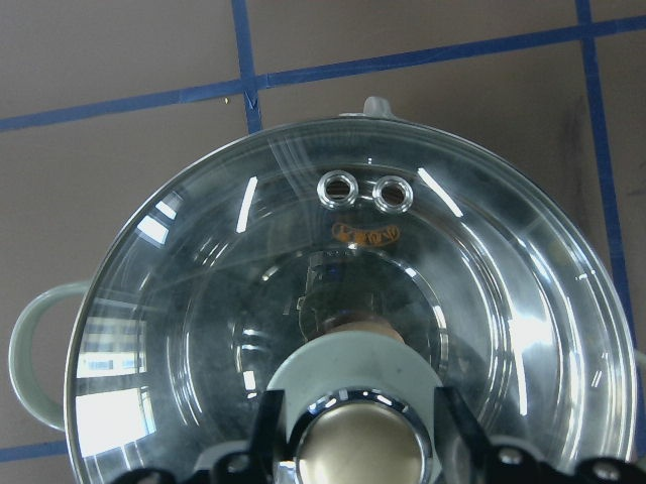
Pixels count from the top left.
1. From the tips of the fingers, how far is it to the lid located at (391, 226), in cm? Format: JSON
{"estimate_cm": 13.2}
